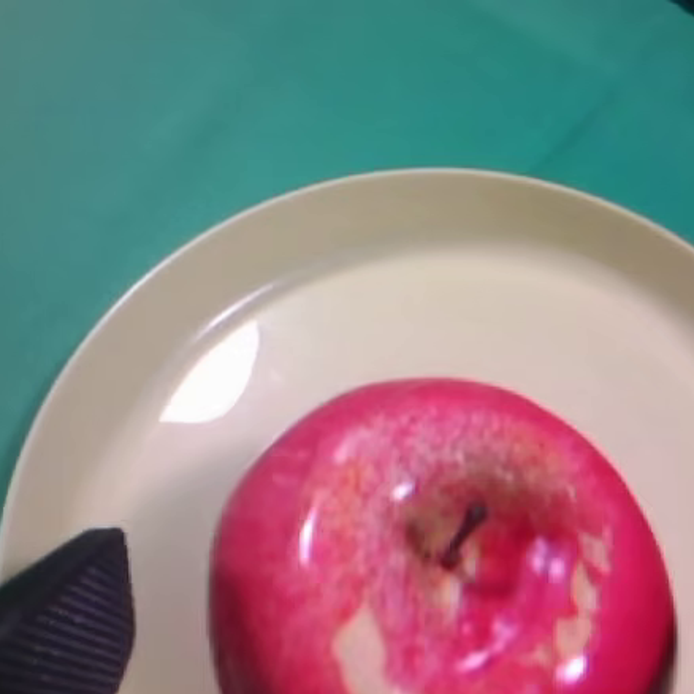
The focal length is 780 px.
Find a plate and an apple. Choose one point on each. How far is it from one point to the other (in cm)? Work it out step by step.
Plate: at (528, 285), depth ≈ 21.5 cm
Apple: at (441, 579), depth ≈ 10.6 cm
Difference in the image plane ≈ 5.8 cm
Depth difference = 21.5 − 10.6 = 10.9 cm
Distance = √(difference in the image plane² + depth difference²) = √(5.8² + 10.9²) = 12.3 cm
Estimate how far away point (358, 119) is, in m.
0.25
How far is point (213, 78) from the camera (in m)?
0.25
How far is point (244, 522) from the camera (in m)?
0.11
